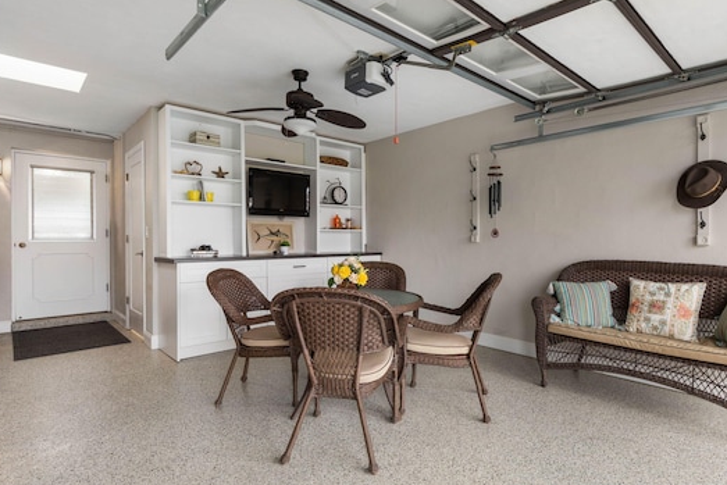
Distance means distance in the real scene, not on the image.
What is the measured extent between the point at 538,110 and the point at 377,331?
2902 mm

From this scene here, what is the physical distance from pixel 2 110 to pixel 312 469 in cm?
502

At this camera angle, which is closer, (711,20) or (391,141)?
(711,20)

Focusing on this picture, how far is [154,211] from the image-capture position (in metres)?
4.37

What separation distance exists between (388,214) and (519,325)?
2273 millimetres

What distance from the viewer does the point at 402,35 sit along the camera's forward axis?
101 inches

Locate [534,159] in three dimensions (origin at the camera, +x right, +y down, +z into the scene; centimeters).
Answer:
(171, -83, 396)

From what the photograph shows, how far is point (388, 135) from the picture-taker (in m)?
5.47

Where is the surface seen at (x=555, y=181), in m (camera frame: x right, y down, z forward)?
(1.85, -0.59, 3.81)

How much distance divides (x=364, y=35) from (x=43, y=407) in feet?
11.0

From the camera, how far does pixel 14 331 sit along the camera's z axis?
5155mm

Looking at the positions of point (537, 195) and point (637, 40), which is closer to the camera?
point (637, 40)

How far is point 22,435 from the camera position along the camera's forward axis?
2497 millimetres

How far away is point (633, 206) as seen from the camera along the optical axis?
10.9ft

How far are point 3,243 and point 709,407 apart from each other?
7.37m

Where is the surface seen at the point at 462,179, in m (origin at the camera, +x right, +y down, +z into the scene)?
(1.13, -0.71, 4.56)

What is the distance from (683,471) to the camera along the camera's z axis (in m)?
2.02

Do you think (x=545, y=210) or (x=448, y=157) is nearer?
(x=545, y=210)

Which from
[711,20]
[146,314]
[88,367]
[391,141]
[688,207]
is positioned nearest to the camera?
[711,20]

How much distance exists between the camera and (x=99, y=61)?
3.22 metres

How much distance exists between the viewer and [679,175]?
3077 mm

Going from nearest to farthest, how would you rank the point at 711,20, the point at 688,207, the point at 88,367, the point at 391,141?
the point at 711,20 < the point at 688,207 < the point at 88,367 < the point at 391,141

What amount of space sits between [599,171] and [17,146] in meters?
6.65
